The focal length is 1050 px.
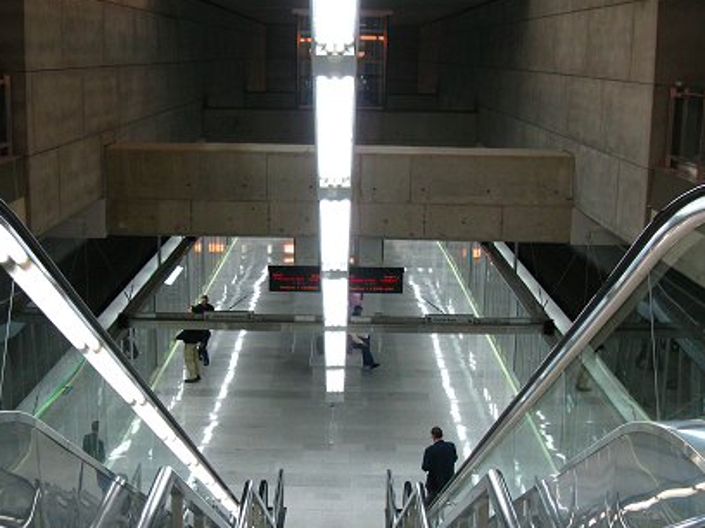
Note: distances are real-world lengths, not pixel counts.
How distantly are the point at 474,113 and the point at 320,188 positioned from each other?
1272 centimetres

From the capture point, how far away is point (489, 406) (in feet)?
52.3

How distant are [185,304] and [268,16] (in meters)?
9.75

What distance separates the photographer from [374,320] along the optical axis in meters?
13.4

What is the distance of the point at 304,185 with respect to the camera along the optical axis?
13.1m

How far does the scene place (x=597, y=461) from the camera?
4091mm

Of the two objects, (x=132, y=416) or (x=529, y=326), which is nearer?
(x=132, y=416)

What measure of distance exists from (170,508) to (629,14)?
25.8 feet

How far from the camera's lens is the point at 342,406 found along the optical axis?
15759mm

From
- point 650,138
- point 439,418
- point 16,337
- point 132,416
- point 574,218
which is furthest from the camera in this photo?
point 439,418

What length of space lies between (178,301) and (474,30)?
8.05 metres

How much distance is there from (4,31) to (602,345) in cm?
703

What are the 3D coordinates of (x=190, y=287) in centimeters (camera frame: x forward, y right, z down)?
(2067, -317, 46)

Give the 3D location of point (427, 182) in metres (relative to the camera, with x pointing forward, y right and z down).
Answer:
(13.05, 0.93, -1.01)

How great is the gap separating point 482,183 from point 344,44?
7.16 metres

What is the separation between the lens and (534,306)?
45.4 feet

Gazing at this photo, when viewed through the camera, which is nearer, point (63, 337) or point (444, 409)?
point (63, 337)

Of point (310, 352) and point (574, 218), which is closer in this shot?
point (574, 218)

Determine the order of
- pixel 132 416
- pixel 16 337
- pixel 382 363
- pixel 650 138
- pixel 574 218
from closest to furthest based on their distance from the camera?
pixel 16 337 → pixel 132 416 → pixel 650 138 → pixel 574 218 → pixel 382 363

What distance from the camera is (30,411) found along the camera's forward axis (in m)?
4.10

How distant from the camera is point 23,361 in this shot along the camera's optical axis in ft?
14.3

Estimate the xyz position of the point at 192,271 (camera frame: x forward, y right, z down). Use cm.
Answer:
(2075, -315, 15)

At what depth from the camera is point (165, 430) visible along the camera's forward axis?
6.59 meters
